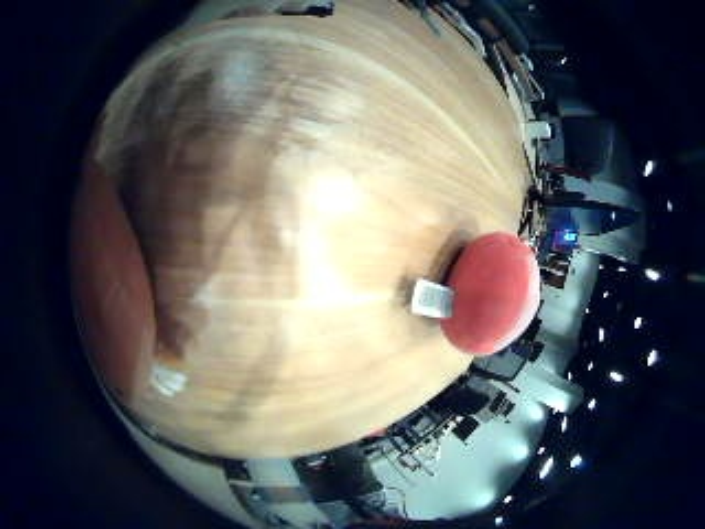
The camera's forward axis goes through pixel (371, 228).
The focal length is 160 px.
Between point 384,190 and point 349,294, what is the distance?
0.071 meters

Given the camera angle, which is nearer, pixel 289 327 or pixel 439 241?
pixel 289 327

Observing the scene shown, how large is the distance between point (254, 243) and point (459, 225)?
0.573 ft

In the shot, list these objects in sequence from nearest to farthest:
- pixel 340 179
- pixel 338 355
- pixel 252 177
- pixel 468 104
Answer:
pixel 252 177 → pixel 340 179 → pixel 338 355 → pixel 468 104

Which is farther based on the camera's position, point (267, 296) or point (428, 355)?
point (428, 355)

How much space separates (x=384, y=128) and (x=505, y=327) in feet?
0.543

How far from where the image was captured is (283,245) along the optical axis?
0.260ft

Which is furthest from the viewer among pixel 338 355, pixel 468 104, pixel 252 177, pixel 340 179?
pixel 468 104

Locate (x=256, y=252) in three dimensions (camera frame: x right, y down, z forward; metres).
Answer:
(-0.055, 0.005, 0.073)

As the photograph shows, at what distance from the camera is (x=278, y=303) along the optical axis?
0.272 feet

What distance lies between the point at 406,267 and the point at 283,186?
10.2cm

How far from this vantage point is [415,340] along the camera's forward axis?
16.1 centimetres

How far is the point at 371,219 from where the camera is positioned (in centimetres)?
10.3

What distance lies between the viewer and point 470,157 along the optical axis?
150 mm

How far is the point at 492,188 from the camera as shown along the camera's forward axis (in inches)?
7.61

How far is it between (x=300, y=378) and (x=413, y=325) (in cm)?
11.2

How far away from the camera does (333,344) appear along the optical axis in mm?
107

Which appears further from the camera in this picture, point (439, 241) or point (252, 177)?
point (439, 241)

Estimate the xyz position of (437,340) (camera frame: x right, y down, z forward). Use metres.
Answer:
(0.094, 0.131, 0.191)

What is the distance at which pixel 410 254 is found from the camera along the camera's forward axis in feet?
0.418

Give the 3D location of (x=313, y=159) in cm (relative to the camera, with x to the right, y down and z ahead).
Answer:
(-2.8, -4.2, 7.8)

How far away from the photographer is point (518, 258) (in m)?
0.101

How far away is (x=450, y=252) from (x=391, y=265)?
78 millimetres
